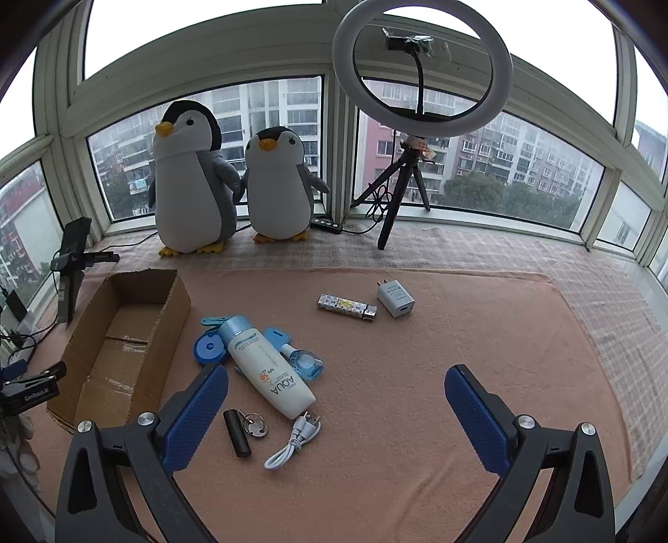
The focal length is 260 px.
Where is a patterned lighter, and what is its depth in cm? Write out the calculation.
Location: (347, 307)
Edges: (318, 300), (375, 314)
Apparent size = √((375 - 318)² + (314 - 300)²) = 59 px
True size ≈ 8.3 cm
Distance from the camera = focal length · true size / apparent size = 260 · 8.3 / 59 = 36.6 cm
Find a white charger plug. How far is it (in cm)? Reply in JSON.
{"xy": [395, 298], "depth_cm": 35.2}
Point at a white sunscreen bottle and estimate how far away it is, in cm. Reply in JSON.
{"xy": [267, 367], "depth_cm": 26.1}
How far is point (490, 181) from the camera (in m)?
0.531
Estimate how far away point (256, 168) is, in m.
0.396
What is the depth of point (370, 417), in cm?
25.4
